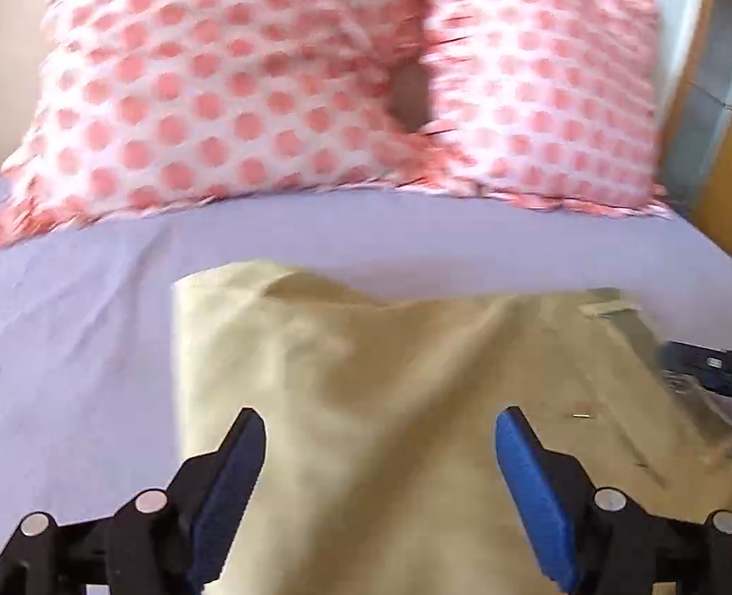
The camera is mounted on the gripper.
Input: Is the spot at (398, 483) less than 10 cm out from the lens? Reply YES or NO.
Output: NO
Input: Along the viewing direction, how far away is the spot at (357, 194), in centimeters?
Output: 46
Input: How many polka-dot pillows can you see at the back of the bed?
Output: You can see two polka-dot pillows.
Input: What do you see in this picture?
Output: A piece of tan clothing or fabric lies on a bed with a lilac sheet and frilly polka-dot pillows, with two dark gripper fingers with blue pads in front.
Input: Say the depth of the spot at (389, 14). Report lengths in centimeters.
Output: 44
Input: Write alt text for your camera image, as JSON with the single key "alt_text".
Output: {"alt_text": "A robot gripper's view of a tan garment spread on a lilac bed with pink and white spotted pillows behind it."}
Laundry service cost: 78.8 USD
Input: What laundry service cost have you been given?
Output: 78.8 USD
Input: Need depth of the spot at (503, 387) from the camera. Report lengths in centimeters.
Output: 24
